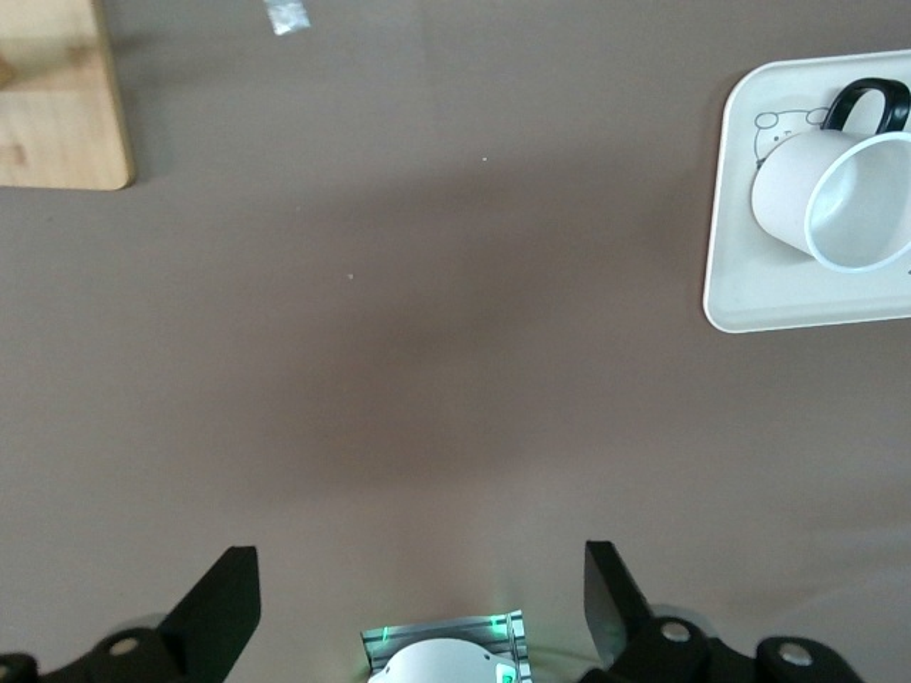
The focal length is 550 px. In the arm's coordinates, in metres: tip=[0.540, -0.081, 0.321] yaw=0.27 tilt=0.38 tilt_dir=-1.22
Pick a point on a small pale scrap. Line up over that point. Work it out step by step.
Small pale scrap: at (286, 22)
Going straight down, the gripper lands at: (433, 246)
Offset right in the picture ≈ -0.096 m
Offset up in the picture ≈ 0.163 m
Picture right, in the arm's axes = (cos(yaw), sin(yaw)) = (cos(0.27), sin(0.27)) = (0.964, 0.267)
Picture up, in the arm's axes = (-sin(yaw), cos(yaw)) = (-0.267, 0.964)
Move = offset right × picture right + offset up × picture up = -0.096 × (0.964, 0.267) + 0.163 × (-0.267, 0.964) = (-0.136, 0.132) m
New position = tip + move = (0.540, -0.081) + (-0.136, 0.132) = (0.404, 0.051) m
Distance to move = √((-0.136)² + 0.132²) = 0.190 m
Lined up already (within 0.02 m)? 0.190 ≥ 0.02, so no
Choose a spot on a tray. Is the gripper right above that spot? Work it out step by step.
Tray: at (763, 285)
Going straight down, the gripper lands at: (433, 246)
Offset right in the picture ≈ 0.289 m
Offset up in the picture ≈ -0.043 m
Picture right, in the arm's axes = (cos(yaw), sin(yaw)) = (cos(0.27), sin(0.27)) = (0.964, 0.267)
Picture up, in the arm's axes = (-sin(yaw), cos(yaw)) = (-0.267, 0.964)
Move = offset right × picture right + offset up × picture up = 0.289 × (0.964, 0.267) + (-0.043) × (-0.267, 0.964) = (0.290, 0.036) m
New position = tip + move = (0.540, -0.081) + (0.290, 0.036) = (0.830, -0.045) m
Distance to move = √(0.290² + 0.036²) = 0.292 m
Lined up (within 0.02 m)? 0.292 ≥ 0.02, so no
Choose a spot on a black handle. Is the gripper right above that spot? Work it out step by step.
Black handle: at (890, 117)
Going straight down, the gripper lands at: (433, 246)
Offset right in the picture ≈ 0.310 m
Offset up in the picture ≈ 0.098 m
Picture right, in the arm's axes = (cos(yaw), sin(yaw)) = (cos(0.27), sin(0.27)) = (0.964, 0.267)
Picture up, in the arm's axes = (-sin(yaw), cos(yaw)) = (-0.267, 0.964)
Move = offset right × picture right + offset up × picture up = 0.310 × (0.964, 0.267) + 0.098 × (-0.267, 0.964) = (0.273, 0.177) m
New position = tip + move = (0.540, -0.081) + (0.273, 0.177) = (0.813, 0.096) m
Distance to move = √(0.273² + 0.177²) = 0.325 m
Lined up (within 0.02 m)? 0.325 ≥ 0.02, so no
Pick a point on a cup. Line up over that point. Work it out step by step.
Cup: at (804, 178)
Going straight down, the gripper lands at: (433, 246)
Offset right in the picture ≈ 0.265 m
Offset up in the picture ≈ 0.058 m
Picture right, in the arm's axes = (cos(yaw), sin(yaw)) = (cos(0.27), sin(0.27)) = (0.964, 0.267)
Picture up, in the arm's axes = (-sin(yaw), cos(yaw)) = (-0.267, 0.964)
Move = offset right × picture right + offset up × picture up = 0.265 × (0.964, 0.267) + 0.058 × (-0.267, 0.964) = (0.240, 0.127) m
New position = tip + move = (0.540, -0.081) + (0.240, 0.127) = (0.780, 0.046) m
Distance to move = √(0.240² + 0.127²) = 0.272 m
Lined up already (within 0.02 m)? 0.272 ≥ 0.02, so no
